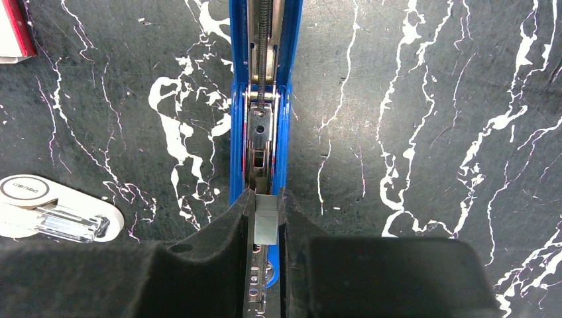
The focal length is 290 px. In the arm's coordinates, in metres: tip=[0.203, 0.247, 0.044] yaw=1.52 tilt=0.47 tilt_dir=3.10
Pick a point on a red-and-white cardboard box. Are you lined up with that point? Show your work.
Red-and-white cardboard box: at (16, 48)
Where the gripper would land: (268, 169)
Error right in the image ≈ -0.115 m
Error up in the image ≈ 0.071 m
Image right, in the arm's axes = (cos(yaw), sin(yaw)) = (cos(1.52), sin(1.52)) = (0.051, 0.999)
Image up, in the arm's axes = (-sin(yaw), cos(yaw)) = (-0.999, 0.051)
Move = error right × image right + error up × image up = -0.115 × (0.051, 0.999) + 0.071 × (-0.999, 0.051) = (-0.077, -0.111) m
New position = tip + move = (0.203, 0.247) + (-0.077, -0.111) = (0.126, 0.136) m
Length of the move = √((-0.077)² + (-0.111)²) = 0.135 m
Lined up (within 0.02 m)? 0.135 ≥ 0.02, so no
